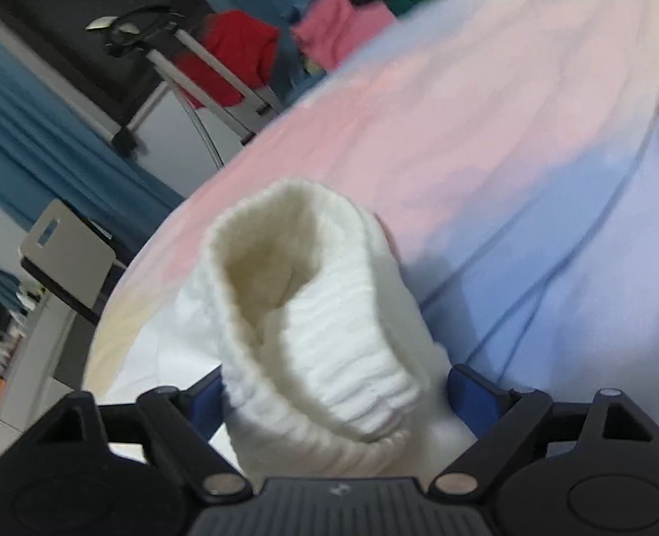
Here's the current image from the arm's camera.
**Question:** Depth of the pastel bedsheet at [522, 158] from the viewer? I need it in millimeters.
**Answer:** Close to 222 mm.

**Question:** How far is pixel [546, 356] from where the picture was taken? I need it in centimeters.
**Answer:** Somewhere near 15.2 cm.

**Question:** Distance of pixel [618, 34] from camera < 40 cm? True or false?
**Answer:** True

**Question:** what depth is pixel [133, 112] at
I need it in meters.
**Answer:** Approximately 1.641 m.

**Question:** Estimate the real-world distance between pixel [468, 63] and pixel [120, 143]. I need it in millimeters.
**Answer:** Straight line: 1754 mm.

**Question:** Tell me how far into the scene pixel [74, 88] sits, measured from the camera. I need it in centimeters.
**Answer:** Roughly 151.5 cm.

